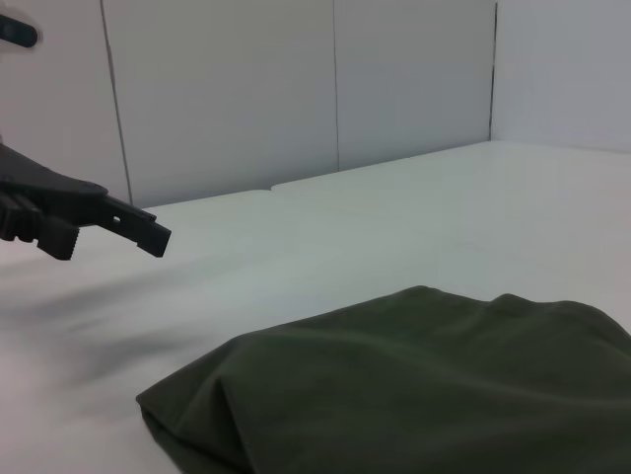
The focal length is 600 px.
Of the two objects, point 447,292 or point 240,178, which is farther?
point 240,178

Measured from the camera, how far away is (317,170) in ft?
3.622

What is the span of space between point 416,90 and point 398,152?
0.412 ft

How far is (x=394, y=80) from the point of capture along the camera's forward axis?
3.781ft

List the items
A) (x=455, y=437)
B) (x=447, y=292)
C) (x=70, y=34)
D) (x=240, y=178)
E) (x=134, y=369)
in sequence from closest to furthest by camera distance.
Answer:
(x=455, y=437) → (x=134, y=369) → (x=447, y=292) → (x=70, y=34) → (x=240, y=178)

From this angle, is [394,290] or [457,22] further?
[457,22]

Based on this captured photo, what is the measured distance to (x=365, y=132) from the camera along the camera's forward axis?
114.5 cm

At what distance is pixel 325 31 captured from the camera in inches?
41.09

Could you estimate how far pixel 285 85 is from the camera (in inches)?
40.32

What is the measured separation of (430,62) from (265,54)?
369 mm

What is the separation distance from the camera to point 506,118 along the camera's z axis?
1284 millimetres

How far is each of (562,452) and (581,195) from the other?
0.595 m

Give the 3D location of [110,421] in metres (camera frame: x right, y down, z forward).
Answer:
(-0.128, 0.112, 0.369)

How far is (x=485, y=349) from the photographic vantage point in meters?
0.415

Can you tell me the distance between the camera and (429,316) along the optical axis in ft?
1.542

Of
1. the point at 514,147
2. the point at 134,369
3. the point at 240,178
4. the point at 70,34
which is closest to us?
the point at 134,369

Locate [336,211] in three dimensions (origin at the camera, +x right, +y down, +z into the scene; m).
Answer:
(0.021, -0.037, 0.818)

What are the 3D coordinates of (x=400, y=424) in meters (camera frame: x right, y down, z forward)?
(0.045, 0.104, 0.335)

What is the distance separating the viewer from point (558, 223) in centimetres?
70.7

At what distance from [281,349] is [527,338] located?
17.6cm

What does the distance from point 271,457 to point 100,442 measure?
107 millimetres

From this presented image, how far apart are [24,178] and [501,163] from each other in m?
0.822

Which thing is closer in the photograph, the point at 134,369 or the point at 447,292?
the point at 134,369
